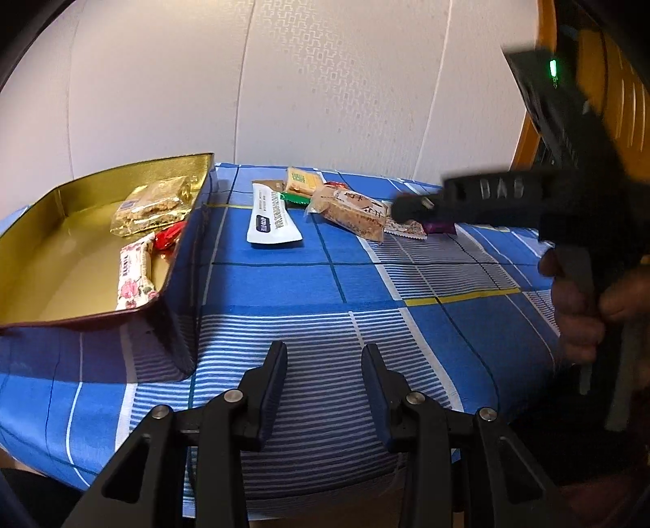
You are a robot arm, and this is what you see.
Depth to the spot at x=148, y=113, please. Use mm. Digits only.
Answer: 287
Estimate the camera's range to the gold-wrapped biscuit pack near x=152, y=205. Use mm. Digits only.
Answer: 181
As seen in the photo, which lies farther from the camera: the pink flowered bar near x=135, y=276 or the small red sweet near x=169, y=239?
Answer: small red sweet
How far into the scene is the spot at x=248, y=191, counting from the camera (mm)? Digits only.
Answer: 289
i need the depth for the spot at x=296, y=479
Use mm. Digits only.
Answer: 82
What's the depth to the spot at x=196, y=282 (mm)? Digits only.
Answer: 148
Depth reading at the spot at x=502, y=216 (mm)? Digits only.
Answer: 82
